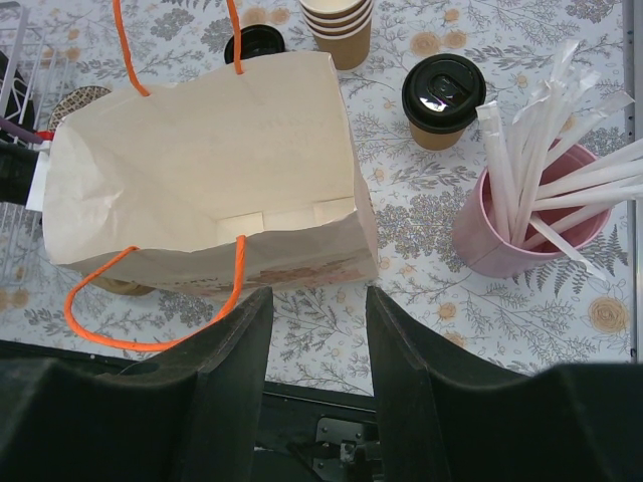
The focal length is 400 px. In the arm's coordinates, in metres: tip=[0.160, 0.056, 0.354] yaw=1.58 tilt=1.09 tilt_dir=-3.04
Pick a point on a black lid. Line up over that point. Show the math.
Black lid: pixel (445, 87)
Spot straight below the gripper: (373, 318)
Gap right in the picture ≈ 0.088 m
Gap up in the picture ≈ 0.236 m
Picture right, in the arm's axes = (cos(yaw), sin(yaw)) = (cos(1.58), sin(1.58)) = (-0.009, 1.000)
Picture up, in the arm's axes = (-sin(yaw), cos(yaw)) = (-1.000, -0.009)
Move = gap right × picture right + gap up × picture up = 0.088 × (-0.009, 1.000) + 0.236 × (-1.000, -0.009) = (-0.237, 0.086) m
New position = tip + move = (0.160, 0.056) + (-0.237, 0.086) = (-0.077, 0.142) m
Distance to move = √((-0.237)² + 0.086²) = 0.252 m
Lined up before moving (within 0.02 m)? 0.252 ≥ 0.02, so no
